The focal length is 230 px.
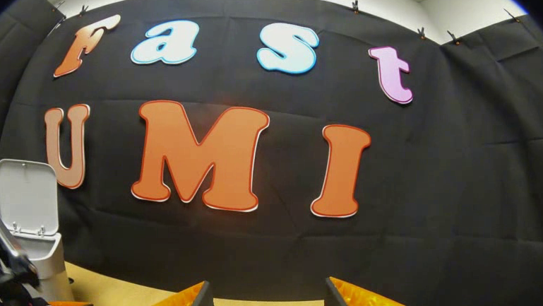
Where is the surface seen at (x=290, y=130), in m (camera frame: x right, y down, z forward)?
(0.051, -0.070, 0.602)

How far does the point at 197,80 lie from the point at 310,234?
0.595 m

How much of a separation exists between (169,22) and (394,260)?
1.226 m

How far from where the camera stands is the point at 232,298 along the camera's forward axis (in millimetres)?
583

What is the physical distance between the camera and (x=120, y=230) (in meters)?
0.533

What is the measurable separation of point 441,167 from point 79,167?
48.44 inches

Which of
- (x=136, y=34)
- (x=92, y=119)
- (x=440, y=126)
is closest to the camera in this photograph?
(x=92, y=119)

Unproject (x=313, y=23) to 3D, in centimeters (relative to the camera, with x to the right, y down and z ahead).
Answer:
(14.9, -51.9, 66.0)

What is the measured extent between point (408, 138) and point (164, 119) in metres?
0.750

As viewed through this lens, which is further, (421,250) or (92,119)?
(421,250)

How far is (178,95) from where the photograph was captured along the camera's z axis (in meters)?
0.577

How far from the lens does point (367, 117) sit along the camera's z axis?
638 mm

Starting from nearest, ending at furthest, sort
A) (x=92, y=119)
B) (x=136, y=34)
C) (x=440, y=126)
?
(x=92, y=119), (x=136, y=34), (x=440, y=126)

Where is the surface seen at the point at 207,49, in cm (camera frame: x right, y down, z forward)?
(-18.8, -36.5, 60.5)

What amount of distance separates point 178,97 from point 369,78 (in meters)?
0.587

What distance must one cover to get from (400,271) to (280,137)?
69.1 centimetres

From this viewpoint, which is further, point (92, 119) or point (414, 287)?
point (414, 287)

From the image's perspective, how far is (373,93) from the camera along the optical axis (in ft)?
2.133

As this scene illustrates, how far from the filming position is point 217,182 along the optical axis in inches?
22.20

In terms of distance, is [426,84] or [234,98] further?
[426,84]

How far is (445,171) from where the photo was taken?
65.6 centimetres

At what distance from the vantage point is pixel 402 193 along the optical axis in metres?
0.637

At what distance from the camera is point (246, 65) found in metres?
0.612
